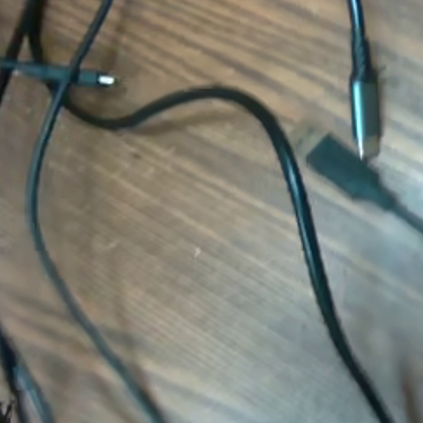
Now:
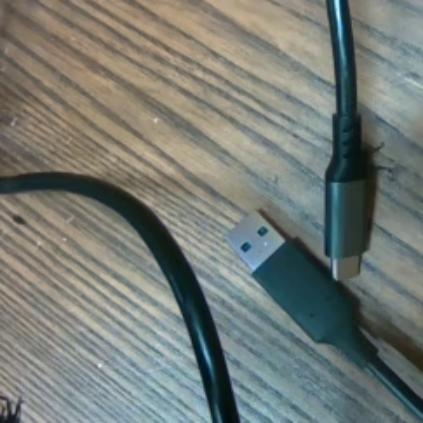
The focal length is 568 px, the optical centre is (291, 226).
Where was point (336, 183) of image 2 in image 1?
[357, 82]
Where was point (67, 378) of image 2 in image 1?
[174, 266]
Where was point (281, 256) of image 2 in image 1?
[324, 144]
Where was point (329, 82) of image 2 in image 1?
[347, 28]
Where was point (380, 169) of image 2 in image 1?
[386, 81]
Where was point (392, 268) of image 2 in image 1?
[402, 146]
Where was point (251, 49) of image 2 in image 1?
[293, 15]
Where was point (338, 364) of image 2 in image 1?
[370, 221]
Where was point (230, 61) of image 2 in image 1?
[279, 25]
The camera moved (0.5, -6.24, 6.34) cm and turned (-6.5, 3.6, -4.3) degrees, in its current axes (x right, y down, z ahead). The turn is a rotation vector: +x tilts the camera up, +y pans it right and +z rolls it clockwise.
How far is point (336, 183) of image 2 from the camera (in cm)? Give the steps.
In image 1: (357, 82)
Lens distortion: small
Corrected for the turn = (357, 82) rotated by (6.5, -3.6, 4.3) degrees = (336, 16)
Shift in y = 16 - 183 = -167 px
Pixels from centre = 16 - 226 = -210 px
Depth = (focal length · move down - pixels from centre · move ahead) / shift = (568 · (-6.24) - (-210) · 6.34) / (-167) = (-3544.32 - (-1331.4)) / (-167) = -2212.92 / (-167) = 13.3 cm
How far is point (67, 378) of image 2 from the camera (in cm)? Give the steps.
In image 1: (174, 266)
Lens distortion: small
Corrected for the turn = (174, 266) rotated by (6.5, -3.6, 4.3) degrees = (136, 191)
Shift in y = 191 - 378 = -187 px
Pixels from centre = 191 - 226 = -35 px
Depth = (focal length · move down - pixels from centre · move ahead) / shift = (568 · (-6.24) - (-35) · 6.34) / (-187) = (-3544.32 - (-221.9)) / (-187) = -3322.42 / (-187) = 17.8 cm
